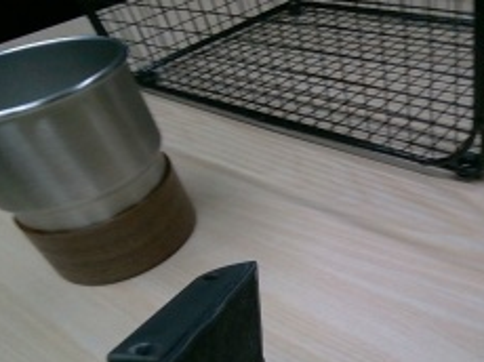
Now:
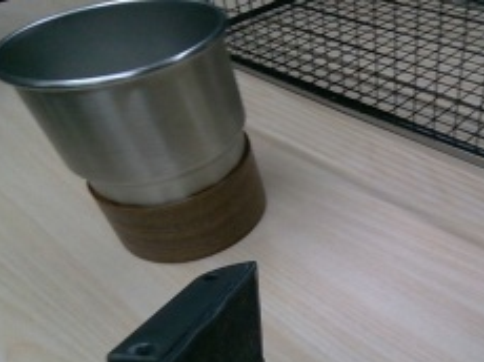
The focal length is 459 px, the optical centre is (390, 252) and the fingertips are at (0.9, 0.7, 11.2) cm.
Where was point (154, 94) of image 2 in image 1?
[60, 122]
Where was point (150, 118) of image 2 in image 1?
[60, 145]
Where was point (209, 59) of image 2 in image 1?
[112, 87]
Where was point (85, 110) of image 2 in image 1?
out of view
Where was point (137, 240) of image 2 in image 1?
[67, 266]
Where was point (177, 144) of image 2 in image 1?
[92, 167]
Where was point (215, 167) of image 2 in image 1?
[135, 187]
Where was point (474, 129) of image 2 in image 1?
[388, 132]
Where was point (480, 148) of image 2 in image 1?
[395, 149]
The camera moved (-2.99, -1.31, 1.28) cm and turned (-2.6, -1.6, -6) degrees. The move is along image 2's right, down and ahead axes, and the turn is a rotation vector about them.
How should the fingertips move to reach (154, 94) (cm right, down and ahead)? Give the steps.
Match in image 1: (60, 122)
Lens distortion: small
With the camera's turn undone = (60, 122) rotated by (2.6, 1.6, 6) degrees = (90, 69)
Parallax in x = 90 - 154 = -64 px
Pixels from centre = 90 - 390 = -300 px
Depth = (focal length * move right - pixels from centre * move ahead) / parallax = (459 * (-2.99) - (-300) * 1.28) / (-64) = (-1372.41 - (-384)) / (-64) = -988.41 / (-64) = 15.4 cm
Right of the camera = (x - centre x) * depth / focal length = (154 - 390) * 15.4 / 459 = -7.9 cm
Down from the camera = (y - centre y) * depth / focal length = (94 - 252) * 15.4 / 459 = -5.3 cm
Offset = (right, down, depth) - fingertips = (-7.9, -5.3, 15.4) - (0.9, 0.7, 11.2) = (-8.8, -6.0, 4.2) cm
Between the fingers? no
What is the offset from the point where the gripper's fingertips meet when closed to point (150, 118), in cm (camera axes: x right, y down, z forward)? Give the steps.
Match in image 1: (60, 145)
Lens distortion: small
With the camera's turn undone = (60, 145) rotated by (2.6, 1.6, 6) degrees = (89, 92)
Parallax in x = 89 - 150 = -61 px
Pixels from centre = 89 - 390 = -301 px
Depth = (focal length * move right - pixels from centre * move ahead) / parallax = (459 * (-2.99) - (-301) * 1.28) / (-61) = (-1372.41 - (-385.28)) / (-61) = -987.13 / (-61) = 16.2 cm
Right of the camera = (x - centre x) * depth / focal length = (150 - 390) * 16.2 / 459 = -8.5 cm
Down from the camera = (y - centre y) * depth / focal length = (118 - 252) * 16.2 / 459 = -4.7 cm
Offset = (right, down, depth) - fingertips = (-8.5, -4.7, 16.2) - (0.9, 0.7, 11.2) = (-9.4, -5.4, 5.0) cm
Between the fingers? no
